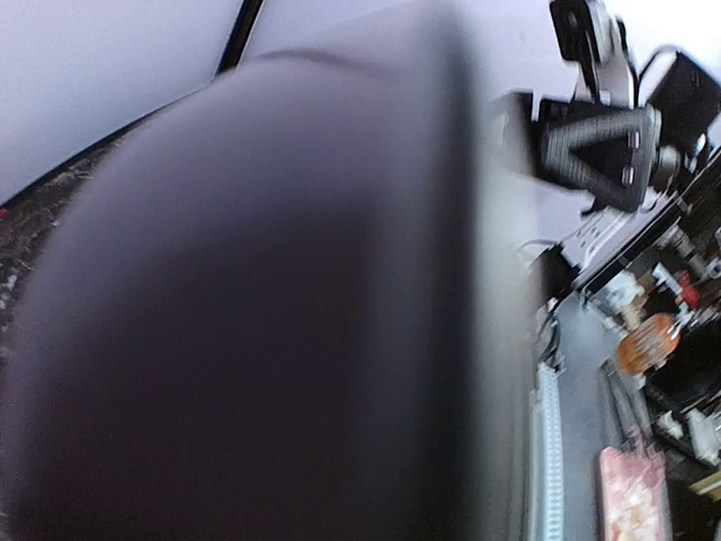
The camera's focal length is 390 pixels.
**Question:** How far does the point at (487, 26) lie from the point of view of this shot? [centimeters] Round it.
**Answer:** 59 centimeters.

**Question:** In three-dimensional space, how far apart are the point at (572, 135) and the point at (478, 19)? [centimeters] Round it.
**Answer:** 59 centimeters.

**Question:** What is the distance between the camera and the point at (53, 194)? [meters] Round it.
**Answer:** 0.38 meters.

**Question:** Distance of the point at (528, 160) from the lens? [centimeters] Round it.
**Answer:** 25 centimeters.

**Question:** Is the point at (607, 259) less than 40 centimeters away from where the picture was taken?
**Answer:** No.

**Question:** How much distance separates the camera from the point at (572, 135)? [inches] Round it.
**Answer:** 6 inches.

